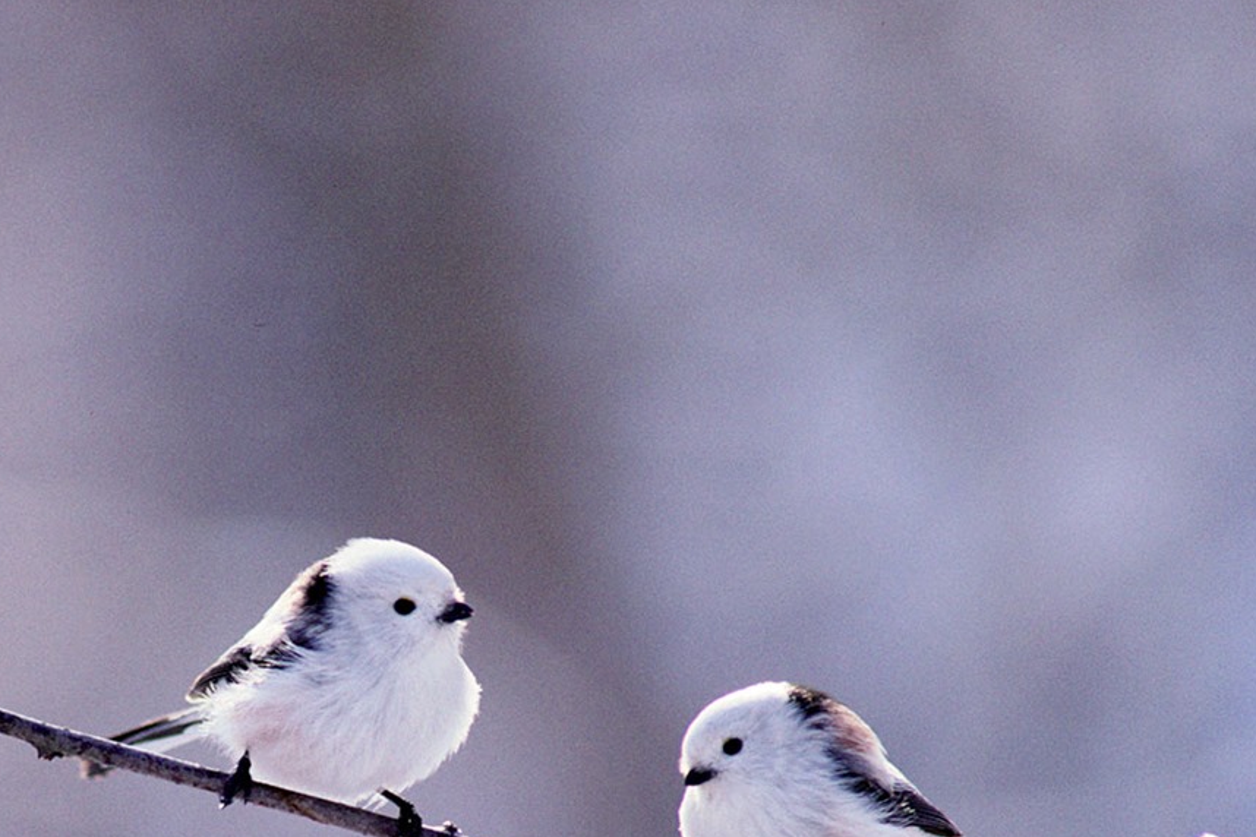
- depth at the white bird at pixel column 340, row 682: 560 millimetres.
